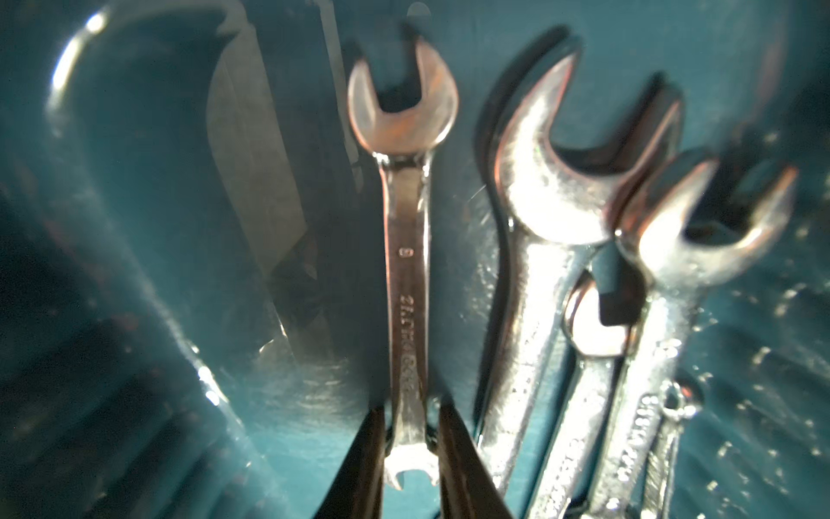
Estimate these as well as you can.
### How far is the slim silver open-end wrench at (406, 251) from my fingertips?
6.0 centimetres

